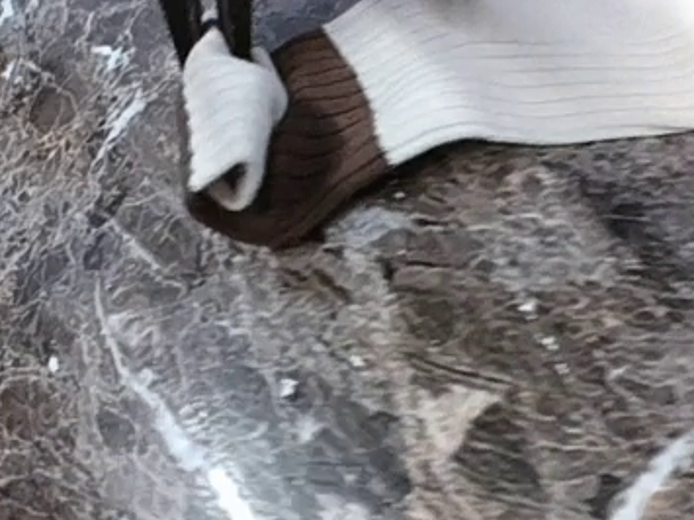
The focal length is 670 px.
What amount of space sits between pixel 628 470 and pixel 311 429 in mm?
63

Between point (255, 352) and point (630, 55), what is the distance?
0.395 ft

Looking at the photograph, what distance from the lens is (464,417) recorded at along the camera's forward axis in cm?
12.4

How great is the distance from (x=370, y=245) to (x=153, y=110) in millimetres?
104

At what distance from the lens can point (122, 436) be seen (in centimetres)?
14.7

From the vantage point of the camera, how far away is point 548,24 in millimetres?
173

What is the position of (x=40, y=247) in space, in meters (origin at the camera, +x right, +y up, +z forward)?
(-0.096, 0.005, 0.196)

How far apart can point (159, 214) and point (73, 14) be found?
0.543ft

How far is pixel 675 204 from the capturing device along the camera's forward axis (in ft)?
0.444

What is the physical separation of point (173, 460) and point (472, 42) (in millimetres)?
131

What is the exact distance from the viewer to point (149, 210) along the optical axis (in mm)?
187

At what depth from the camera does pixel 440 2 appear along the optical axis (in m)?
0.189

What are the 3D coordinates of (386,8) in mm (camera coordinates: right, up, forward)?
(10, 75, 192)

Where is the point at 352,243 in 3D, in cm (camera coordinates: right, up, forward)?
(0.1, 0.4, 15.6)

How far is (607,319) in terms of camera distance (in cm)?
12.6

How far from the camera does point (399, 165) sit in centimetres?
16.6

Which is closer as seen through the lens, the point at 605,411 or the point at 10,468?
the point at 605,411

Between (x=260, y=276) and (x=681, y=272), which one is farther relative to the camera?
(x=260, y=276)

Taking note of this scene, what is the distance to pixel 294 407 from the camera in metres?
0.137

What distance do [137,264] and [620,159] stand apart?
0.126 m

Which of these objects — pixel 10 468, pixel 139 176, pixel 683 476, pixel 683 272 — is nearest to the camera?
pixel 683 476

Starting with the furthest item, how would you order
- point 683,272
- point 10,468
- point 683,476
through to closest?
point 10,468 → point 683,272 → point 683,476

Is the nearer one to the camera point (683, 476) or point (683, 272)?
point (683, 476)
